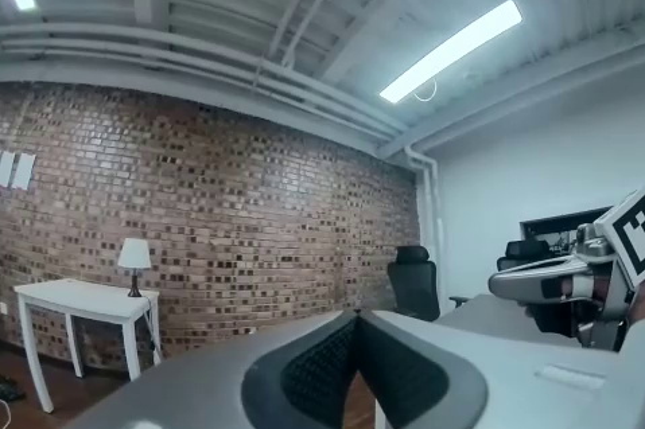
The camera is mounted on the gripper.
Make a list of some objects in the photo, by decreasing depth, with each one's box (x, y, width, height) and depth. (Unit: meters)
black office chair: [388, 246, 52, 75]; 1.809 m
black office chair: [497, 238, 55, 34]; 1.595 m

